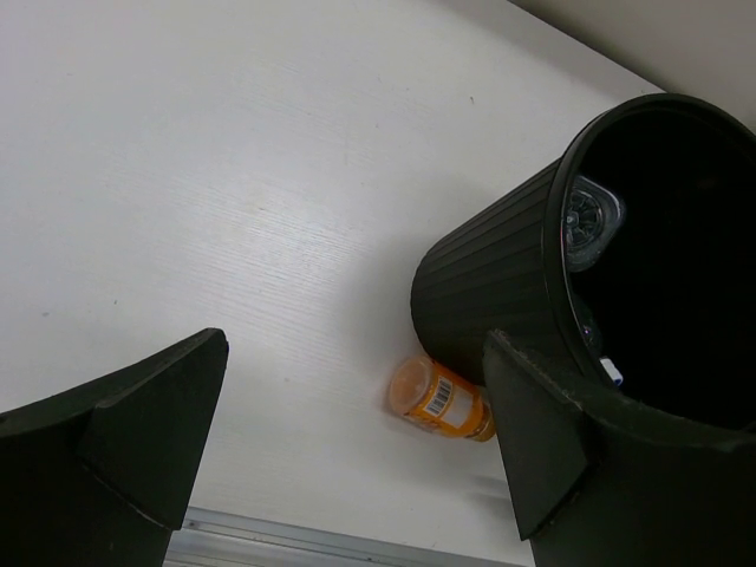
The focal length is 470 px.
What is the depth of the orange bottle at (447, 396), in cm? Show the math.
Actual size ≈ 5.8 cm
Opposite edges: (431, 430), (458, 376)
Size in the image = √((458 − 431)² + (430 − 376)²) = 60 px
Distance = focal length × actual size ÷ size in the image = 470 × 5.8 ÷ 60 = 45.4 cm
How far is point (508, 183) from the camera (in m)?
0.584
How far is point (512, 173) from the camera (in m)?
0.587
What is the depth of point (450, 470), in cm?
51.0
